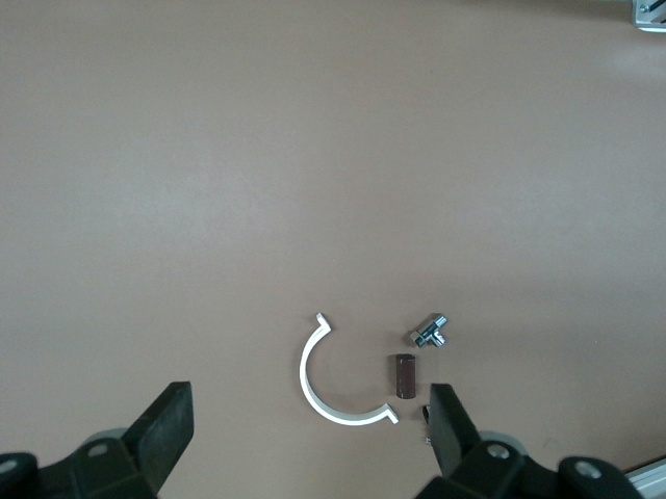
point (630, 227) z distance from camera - 61.8cm
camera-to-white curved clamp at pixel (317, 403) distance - 60.1cm
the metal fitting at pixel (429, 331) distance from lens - 60.1cm
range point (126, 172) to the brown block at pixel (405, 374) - 51.6cm
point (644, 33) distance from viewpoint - 60.6cm
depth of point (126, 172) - 60.1cm
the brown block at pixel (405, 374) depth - 59.9cm
